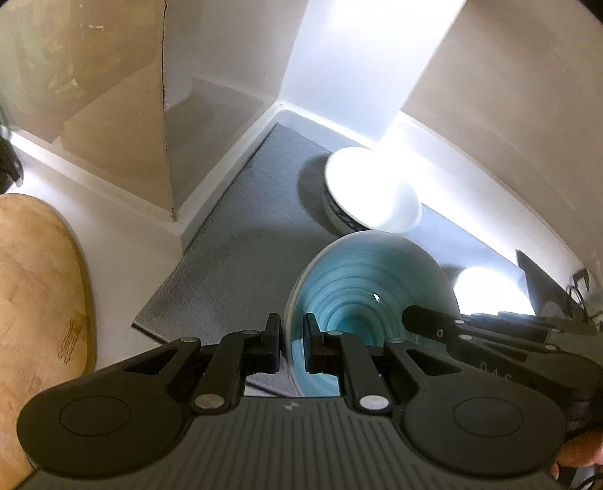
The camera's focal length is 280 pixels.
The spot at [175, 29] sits 8.9 cm from the camera.
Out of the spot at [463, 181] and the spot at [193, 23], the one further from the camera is the spot at [463, 181].
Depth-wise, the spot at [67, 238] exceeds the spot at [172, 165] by 4.5 cm.
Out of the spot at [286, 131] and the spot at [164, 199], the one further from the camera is the spot at [286, 131].
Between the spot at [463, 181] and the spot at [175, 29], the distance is 52.1 cm.
